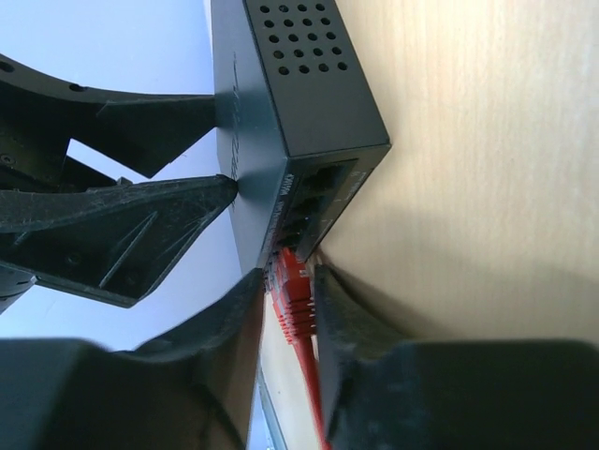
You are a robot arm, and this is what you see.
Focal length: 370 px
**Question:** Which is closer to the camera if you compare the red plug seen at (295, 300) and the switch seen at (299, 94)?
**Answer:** The switch

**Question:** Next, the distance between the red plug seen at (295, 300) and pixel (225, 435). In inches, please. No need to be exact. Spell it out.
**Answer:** Three inches

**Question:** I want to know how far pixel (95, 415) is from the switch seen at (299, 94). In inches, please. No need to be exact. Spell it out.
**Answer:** Three inches

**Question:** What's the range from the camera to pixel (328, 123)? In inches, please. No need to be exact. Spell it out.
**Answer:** Four inches

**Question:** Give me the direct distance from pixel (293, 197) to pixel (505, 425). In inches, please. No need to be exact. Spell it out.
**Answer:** Three inches

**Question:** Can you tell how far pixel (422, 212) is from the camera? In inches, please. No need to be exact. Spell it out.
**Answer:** Three inches

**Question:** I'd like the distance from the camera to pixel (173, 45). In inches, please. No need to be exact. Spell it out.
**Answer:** Seventeen inches

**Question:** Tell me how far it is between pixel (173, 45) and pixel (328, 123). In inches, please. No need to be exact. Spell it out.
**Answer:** Seventeen inches

